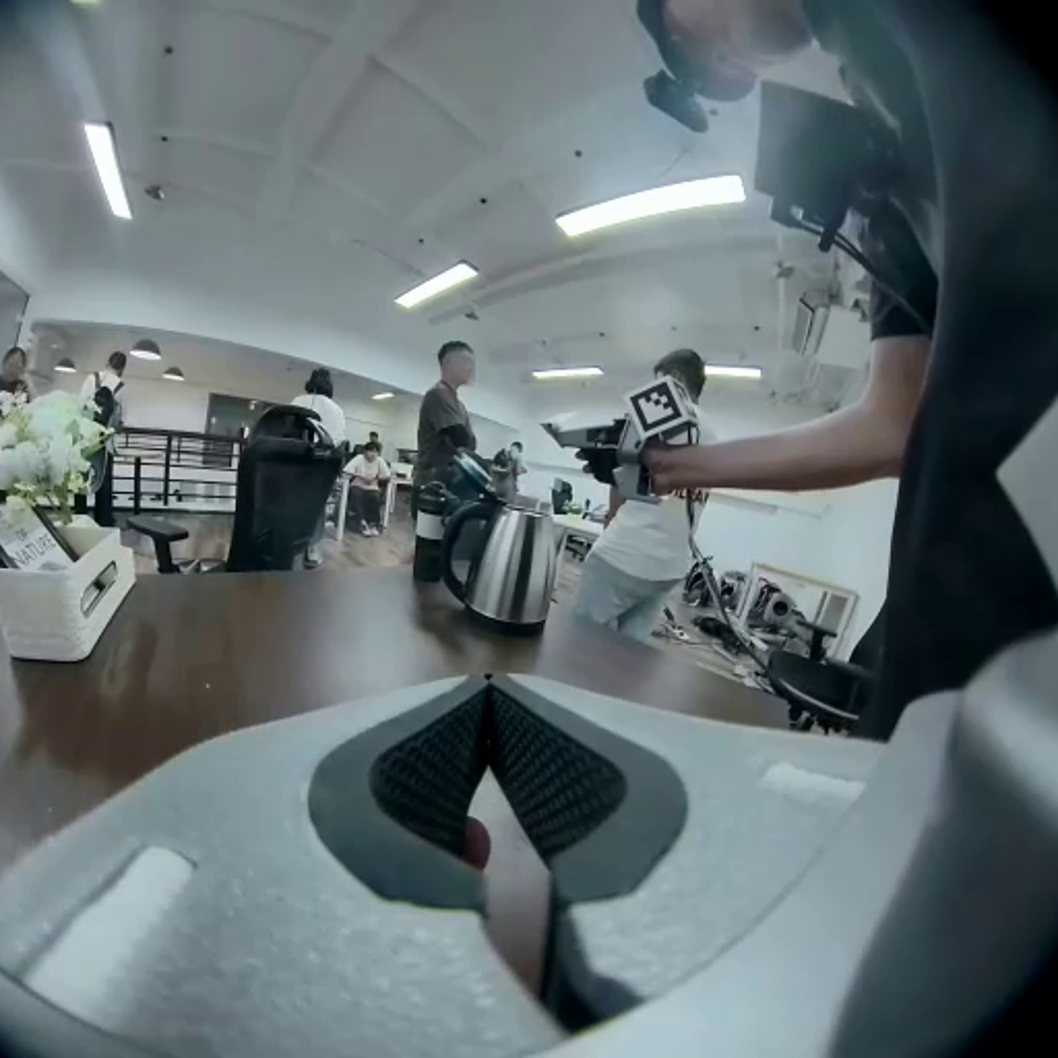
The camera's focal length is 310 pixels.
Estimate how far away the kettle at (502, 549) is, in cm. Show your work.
True size ≈ 20.1 cm
Opposite edges: (481, 621), (516, 507)
Size in pixels = √((516 − 481)² + (621 − 507)²) = 119 px
Distance from the camera = focal length × true size / size in pixels = 310 × 20.1 / 119 = 52.4 cm
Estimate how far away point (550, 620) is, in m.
0.578
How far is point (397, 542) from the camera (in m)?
3.832
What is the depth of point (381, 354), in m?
4.207
